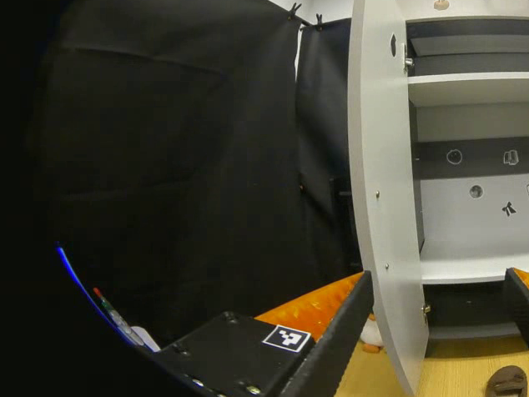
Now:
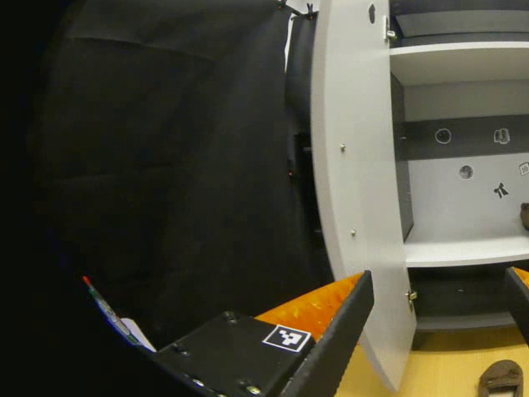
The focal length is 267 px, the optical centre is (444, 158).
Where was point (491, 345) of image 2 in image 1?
[497, 352]
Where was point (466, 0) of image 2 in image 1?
[482, 25]
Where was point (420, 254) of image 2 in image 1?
[434, 272]
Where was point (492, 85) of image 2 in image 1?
[503, 107]
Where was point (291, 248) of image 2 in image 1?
[301, 258]
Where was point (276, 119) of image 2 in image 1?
[287, 132]
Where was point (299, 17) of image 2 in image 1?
[308, 28]
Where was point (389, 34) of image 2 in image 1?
[407, 62]
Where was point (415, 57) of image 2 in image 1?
[432, 85]
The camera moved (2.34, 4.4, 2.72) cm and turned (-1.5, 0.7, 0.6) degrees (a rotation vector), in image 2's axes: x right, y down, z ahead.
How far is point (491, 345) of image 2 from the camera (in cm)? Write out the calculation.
In image 1: (497, 352)
Lens distortion: too large to triangulate
Estimated depth ≈ 46.8 cm
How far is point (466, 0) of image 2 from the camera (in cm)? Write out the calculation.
In image 1: (482, 25)
Lens distortion: too large to triangulate
Estimated depth ≈ 49.8 cm
